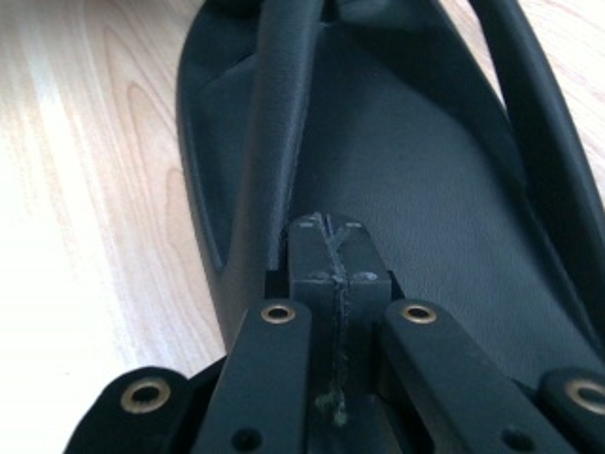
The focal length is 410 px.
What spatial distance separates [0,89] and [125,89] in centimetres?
7.4

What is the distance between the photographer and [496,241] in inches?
5.02

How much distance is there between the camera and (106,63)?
8.13 inches

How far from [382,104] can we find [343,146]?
0.084 ft

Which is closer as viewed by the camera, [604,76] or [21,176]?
[604,76]

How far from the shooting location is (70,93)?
20.1 cm

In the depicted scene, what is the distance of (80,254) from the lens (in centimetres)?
16.1

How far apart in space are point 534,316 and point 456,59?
11.1 centimetres

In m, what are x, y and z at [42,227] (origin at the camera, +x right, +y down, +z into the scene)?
(-0.109, 0.000, 0.169)

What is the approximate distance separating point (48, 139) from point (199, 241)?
0.100 meters

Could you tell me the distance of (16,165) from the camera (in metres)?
0.186

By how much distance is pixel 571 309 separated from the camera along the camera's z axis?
109 mm

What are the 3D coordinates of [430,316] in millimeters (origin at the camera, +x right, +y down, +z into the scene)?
(22, 16, 72)

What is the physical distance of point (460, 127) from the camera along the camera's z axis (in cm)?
16.1

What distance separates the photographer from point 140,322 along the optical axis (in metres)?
0.146

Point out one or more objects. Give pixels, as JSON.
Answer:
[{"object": "thong strap", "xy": [273, 122]}]

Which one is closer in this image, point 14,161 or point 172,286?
point 172,286

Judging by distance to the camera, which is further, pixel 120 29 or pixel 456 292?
pixel 120 29
